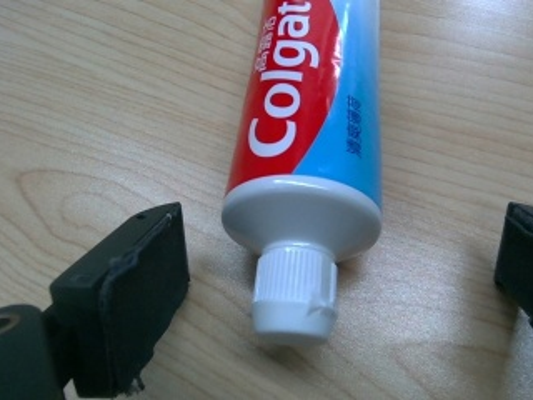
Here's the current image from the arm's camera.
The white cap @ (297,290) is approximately 17 millimeters in width.
